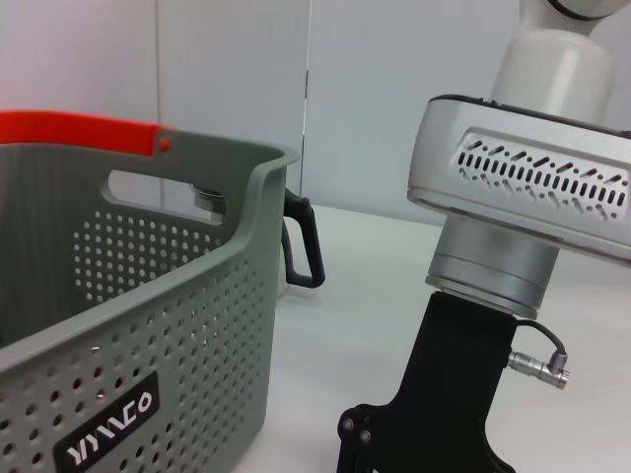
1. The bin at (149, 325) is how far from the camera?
Somewhere near 0.257 meters.
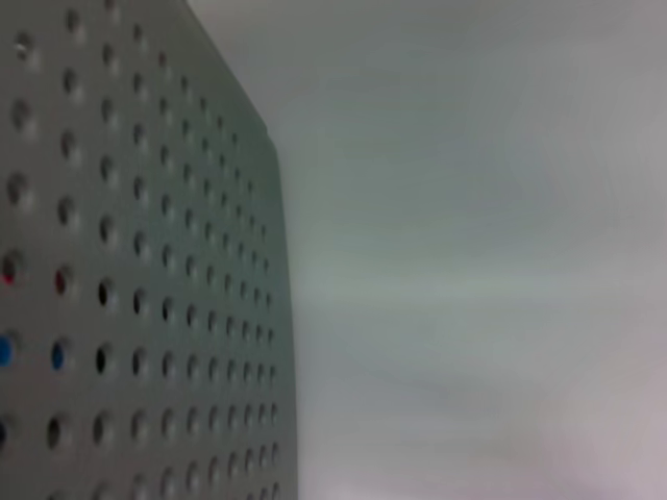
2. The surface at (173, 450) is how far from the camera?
Somewhere near 0.114 meters.
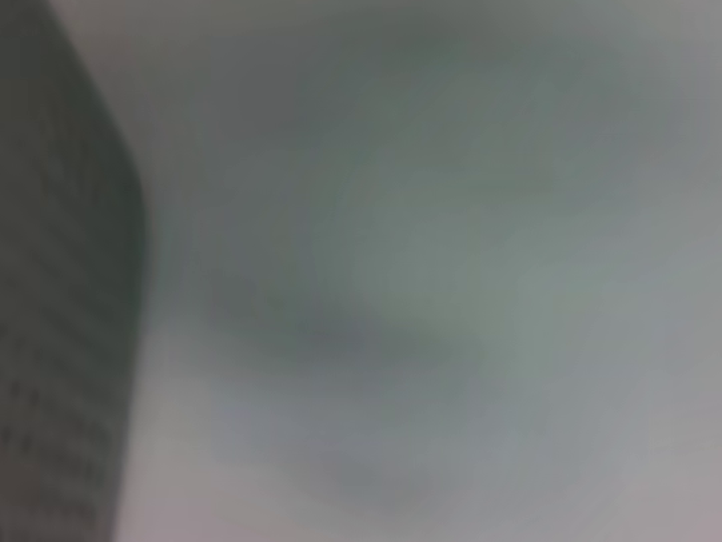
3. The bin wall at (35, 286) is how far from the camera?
Somewhere near 0.190 meters.
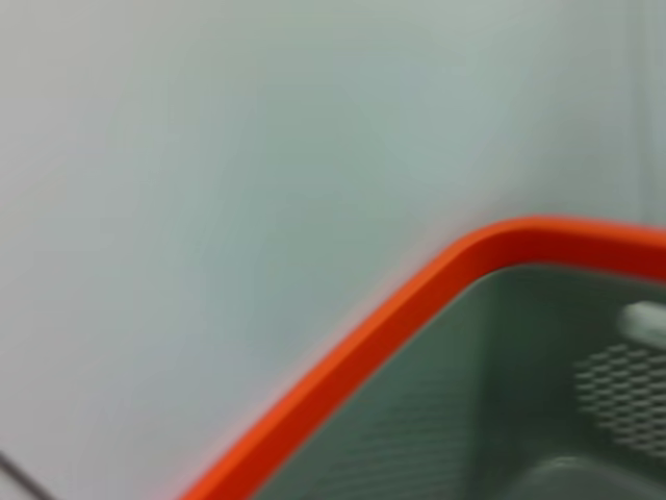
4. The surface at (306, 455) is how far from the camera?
Somewhere near 0.298 meters.
